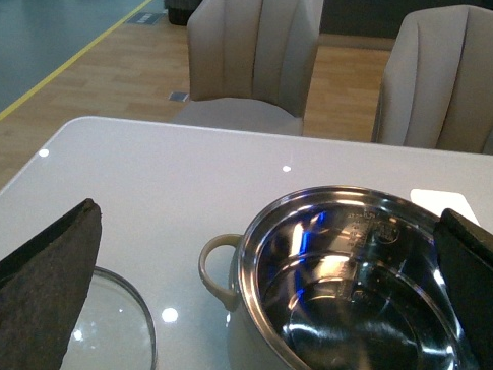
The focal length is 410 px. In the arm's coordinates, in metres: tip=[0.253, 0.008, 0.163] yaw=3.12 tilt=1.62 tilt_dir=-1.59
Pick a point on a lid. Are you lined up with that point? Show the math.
Lid: at (112, 329)
Where the gripper would land if lowered straight down: below the picture
Error right in the picture ≈ -0.128 m
Error up in the picture ≈ 0.215 m
Picture right, in the arm's axes = (cos(yaw), sin(yaw)) = (cos(3.12), sin(3.12)) = (-1.000, 0.022)
Picture up, in the arm's axes = (-sin(yaw), cos(yaw)) = (-0.022, -1.000)
Move = error right × picture right + error up × picture up = -0.128 × (-1.000, 0.022) + 0.215 × (-0.022, -1.000) = (0.123, -0.218) m
Goal = tip + move = (0.253, 0.008) + (0.123, -0.218) = (0.376, -0.210) m
Distance to move = √(0.123² + (-0.218)²) = 0.250 m
Lined up (within 0.02 m)? 0.250 ≥ 0.02, so no
